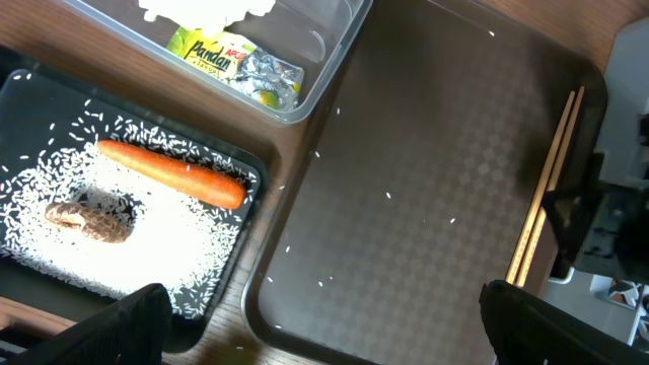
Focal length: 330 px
Length of the carrot at <193, 178> (longest side)?
Answer: 142 mm
What would you say the width of the carrot at <193, 178> is?
Answer: 23 mm
What's the depth of the carrot at <193, 178> in this frame?
Answer: 297 mm
